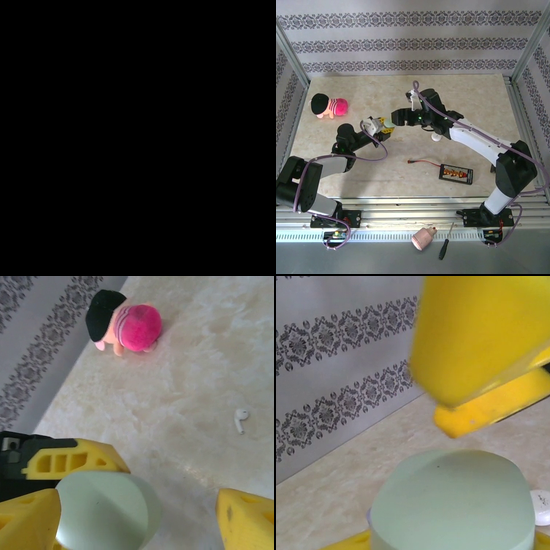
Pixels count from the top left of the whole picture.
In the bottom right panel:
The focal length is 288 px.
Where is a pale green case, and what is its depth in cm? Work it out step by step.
Pixel: (453, 533)
Endpoints: (370, 531), (535, 531)
Span in the image = 535 - 370 = 165 px
True span ~ 3.9 cm
Depth = focal length * true span / span in the image = 288 * 3.9 / 165 = 6.8 cm
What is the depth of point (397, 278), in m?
0.648
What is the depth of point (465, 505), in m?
0.072
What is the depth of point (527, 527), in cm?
6.7
